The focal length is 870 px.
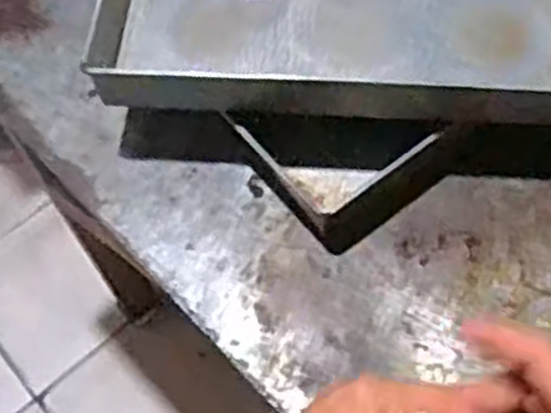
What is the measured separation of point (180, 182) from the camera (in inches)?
32.50

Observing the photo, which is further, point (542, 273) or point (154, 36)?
point (154, 36)

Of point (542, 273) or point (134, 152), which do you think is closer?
point (542, 273)

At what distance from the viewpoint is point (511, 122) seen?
74.1 centimetres

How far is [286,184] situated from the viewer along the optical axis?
0.789 m

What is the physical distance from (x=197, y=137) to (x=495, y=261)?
0.299 metres

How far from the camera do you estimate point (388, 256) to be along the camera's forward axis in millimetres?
762

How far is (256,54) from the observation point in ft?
2.702

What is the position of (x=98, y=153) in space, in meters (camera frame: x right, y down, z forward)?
(-0.168, -0.051, 0.841)

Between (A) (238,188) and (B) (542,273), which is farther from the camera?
(A) (238,188)

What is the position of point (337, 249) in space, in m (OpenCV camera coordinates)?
(0.055, 0.037, 0.767)

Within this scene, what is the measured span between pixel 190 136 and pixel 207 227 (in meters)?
0.091

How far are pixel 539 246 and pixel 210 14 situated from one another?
38.4 cm

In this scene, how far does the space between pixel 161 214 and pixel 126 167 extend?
0.205 ft

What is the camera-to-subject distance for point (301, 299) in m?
0.754

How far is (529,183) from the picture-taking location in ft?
2.589

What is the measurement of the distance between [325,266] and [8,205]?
1.097 metres

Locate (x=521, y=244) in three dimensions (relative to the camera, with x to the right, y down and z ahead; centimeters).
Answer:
(21.4, 3.3, 75.1)

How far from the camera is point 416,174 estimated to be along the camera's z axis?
77.1cm

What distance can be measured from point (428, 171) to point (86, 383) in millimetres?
986

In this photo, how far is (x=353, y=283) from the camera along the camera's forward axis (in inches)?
29.70
